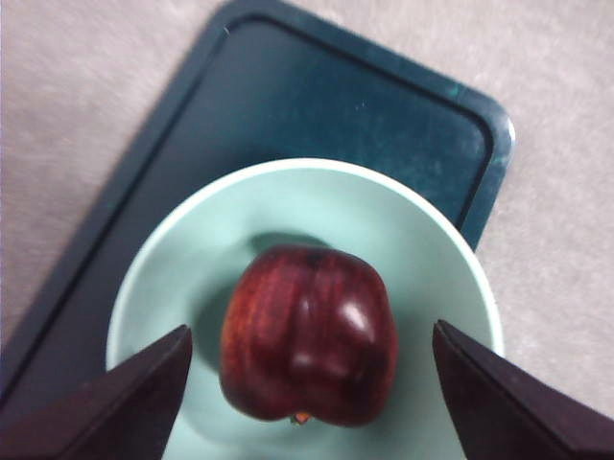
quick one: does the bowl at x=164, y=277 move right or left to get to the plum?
right
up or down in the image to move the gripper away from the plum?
up
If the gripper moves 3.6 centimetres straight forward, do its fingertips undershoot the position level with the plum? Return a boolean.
false
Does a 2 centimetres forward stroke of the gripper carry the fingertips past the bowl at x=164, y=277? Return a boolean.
false
